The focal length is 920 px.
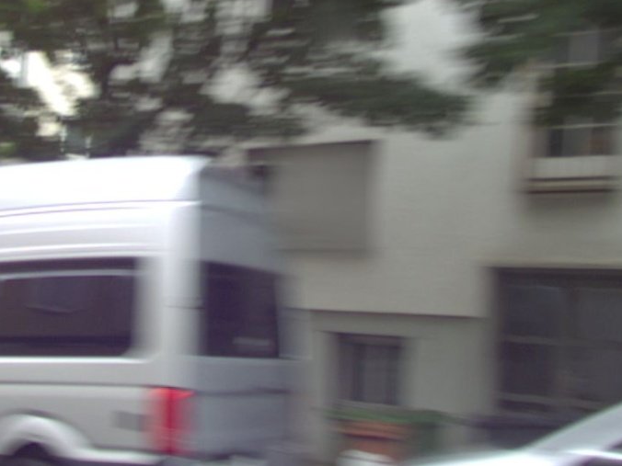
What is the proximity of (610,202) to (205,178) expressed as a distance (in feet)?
20.9

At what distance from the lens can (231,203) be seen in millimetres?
6435

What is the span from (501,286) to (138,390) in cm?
686

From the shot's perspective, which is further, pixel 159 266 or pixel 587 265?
pixel 587 265

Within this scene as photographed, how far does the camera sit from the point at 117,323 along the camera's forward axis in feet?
19.9

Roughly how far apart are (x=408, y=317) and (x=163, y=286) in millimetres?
6589

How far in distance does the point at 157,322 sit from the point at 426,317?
21.6 ft

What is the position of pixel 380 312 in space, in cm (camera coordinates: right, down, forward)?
(87, 103, 1248)

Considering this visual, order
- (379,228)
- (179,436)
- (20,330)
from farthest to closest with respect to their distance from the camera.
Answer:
1. (379,228)
2. (20,330)
3. (179,436)

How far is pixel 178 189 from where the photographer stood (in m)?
6.17

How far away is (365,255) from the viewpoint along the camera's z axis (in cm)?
1228

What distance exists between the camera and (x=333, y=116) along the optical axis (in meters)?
8.64

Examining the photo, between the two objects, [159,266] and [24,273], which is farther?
[24,273]

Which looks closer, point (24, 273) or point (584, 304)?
point (24, 273)

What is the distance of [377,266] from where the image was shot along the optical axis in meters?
12.3

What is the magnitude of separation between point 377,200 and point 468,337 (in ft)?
7.46

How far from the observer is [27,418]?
6191mm

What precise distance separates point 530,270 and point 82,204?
685 centimetres

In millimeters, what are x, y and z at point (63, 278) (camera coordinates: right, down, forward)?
(-1673, 289, 6091)

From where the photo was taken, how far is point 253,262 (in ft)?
21.6

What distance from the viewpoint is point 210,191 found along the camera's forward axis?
631 cm

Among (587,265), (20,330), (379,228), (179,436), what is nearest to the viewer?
(179,436)

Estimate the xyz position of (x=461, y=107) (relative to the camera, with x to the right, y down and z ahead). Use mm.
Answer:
(1203, -997, 8204)
